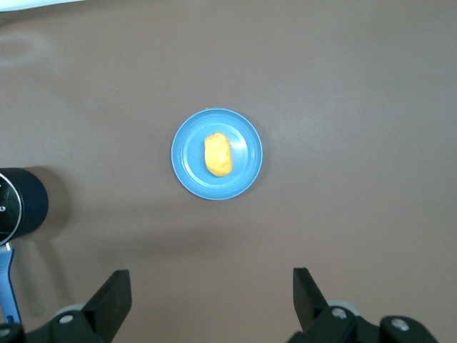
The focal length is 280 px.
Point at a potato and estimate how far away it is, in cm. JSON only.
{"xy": [218, 154], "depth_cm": 57.4}
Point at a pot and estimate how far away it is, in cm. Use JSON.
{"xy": [22, 204], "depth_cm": 55.6}
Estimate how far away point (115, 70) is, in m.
0.617
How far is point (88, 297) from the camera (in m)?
0.641
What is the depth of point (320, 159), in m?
0.607
